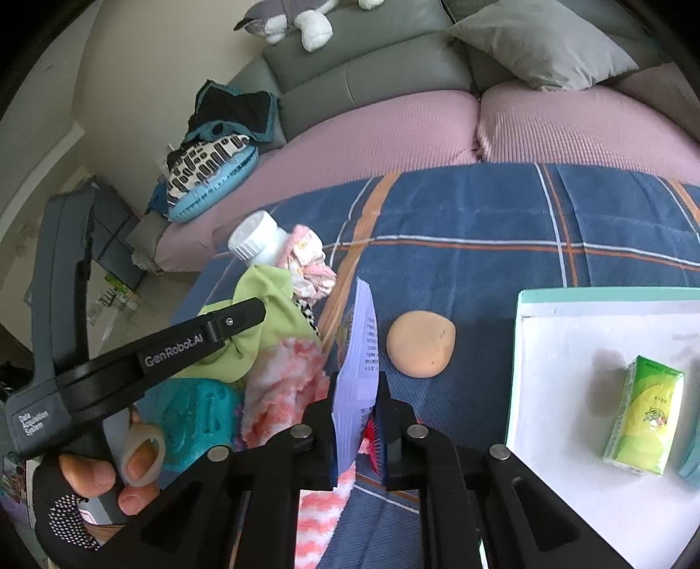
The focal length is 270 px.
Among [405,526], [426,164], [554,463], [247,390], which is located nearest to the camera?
[554,463]

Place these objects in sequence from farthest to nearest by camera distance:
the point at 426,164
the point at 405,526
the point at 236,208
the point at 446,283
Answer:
the point at 236,208 → the point at 426,164 → the point at 446,283 → the point at 405,526

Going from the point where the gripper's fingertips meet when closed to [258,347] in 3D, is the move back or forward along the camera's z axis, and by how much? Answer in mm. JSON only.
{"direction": "forward", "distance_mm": 42}

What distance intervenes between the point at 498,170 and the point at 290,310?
28.2 centimetres

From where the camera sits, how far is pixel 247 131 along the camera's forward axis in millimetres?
861

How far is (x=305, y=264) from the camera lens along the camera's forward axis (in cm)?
22.7

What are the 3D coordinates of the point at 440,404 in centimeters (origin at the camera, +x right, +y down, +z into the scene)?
(5.7, 6.4, 16.5)

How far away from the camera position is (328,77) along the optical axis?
71.8cm

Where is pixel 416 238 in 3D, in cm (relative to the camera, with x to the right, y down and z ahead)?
(6.0, -6.8, 25.2)

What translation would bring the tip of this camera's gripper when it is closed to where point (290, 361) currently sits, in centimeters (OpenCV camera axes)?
(-4.2, -0.3, 3.8)

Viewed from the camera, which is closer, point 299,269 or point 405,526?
point 405,526

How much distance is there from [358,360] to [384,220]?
228 millimetres

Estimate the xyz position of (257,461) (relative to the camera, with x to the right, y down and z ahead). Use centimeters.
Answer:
(-3.0, 4.7, 6.9)

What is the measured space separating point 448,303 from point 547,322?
8.0 centimetres

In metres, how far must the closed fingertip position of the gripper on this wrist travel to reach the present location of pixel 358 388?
0.04

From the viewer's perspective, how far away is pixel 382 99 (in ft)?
2.24

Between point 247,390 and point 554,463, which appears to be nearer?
point 554,463

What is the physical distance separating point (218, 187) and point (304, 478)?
0.99m

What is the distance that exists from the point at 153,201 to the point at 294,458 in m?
1.66

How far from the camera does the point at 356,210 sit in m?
0.33

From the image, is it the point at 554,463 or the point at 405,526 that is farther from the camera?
the point at 405,526

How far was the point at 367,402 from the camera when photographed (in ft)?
0.31

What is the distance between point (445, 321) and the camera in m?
0.18

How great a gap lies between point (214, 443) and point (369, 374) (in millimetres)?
134

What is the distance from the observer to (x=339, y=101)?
0.74 meters

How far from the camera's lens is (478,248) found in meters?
0.21

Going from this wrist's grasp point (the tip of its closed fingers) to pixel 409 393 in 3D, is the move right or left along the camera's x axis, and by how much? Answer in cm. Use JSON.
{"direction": "right", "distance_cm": 3.7}
